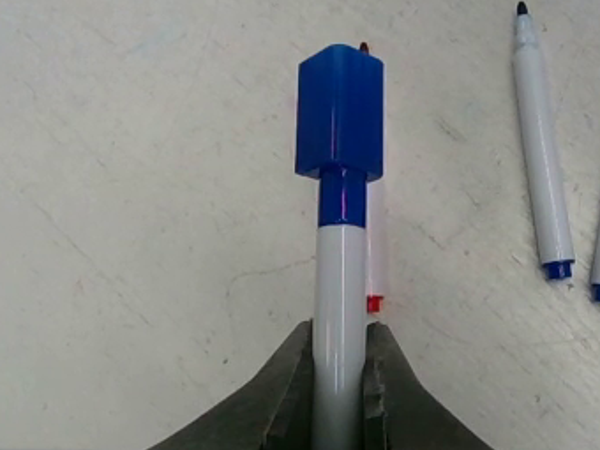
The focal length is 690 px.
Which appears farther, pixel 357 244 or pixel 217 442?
pixel 357 244

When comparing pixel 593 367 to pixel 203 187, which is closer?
pixel 593 367

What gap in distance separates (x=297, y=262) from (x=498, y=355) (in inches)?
2.81

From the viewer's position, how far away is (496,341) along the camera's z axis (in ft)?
0.67

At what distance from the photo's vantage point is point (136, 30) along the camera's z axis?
263 mm

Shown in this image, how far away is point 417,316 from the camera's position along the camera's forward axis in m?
0.21

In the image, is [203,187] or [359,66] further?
[203,187]

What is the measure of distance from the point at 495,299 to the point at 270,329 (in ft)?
0.24

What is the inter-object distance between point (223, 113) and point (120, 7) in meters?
0.06

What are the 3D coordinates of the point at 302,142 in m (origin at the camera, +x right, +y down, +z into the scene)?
(0.001, -0.015, 0.127)

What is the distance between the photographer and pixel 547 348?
200 mm

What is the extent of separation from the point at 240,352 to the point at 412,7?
0.418ft

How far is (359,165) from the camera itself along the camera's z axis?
123 millimetres

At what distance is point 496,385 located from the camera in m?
0.20

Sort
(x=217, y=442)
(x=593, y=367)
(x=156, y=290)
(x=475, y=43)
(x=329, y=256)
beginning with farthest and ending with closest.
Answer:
(x=156, y=290) → (x=475, y=43) → (x=593, y=367) → (x=329, y=256) → (x=217, y=442)

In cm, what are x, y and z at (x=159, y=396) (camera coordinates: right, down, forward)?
(-4.7, 5.8, 23.6)

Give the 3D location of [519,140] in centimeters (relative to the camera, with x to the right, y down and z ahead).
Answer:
(6.9, -2.7, 21.3)

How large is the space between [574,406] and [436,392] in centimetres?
4.1

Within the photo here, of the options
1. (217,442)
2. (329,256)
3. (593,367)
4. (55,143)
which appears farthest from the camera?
(55,143)

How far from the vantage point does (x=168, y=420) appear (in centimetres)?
23.3

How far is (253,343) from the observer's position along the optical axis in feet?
0.75

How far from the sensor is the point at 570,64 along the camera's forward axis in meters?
0.21

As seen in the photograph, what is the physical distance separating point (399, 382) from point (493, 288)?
110 millimetres
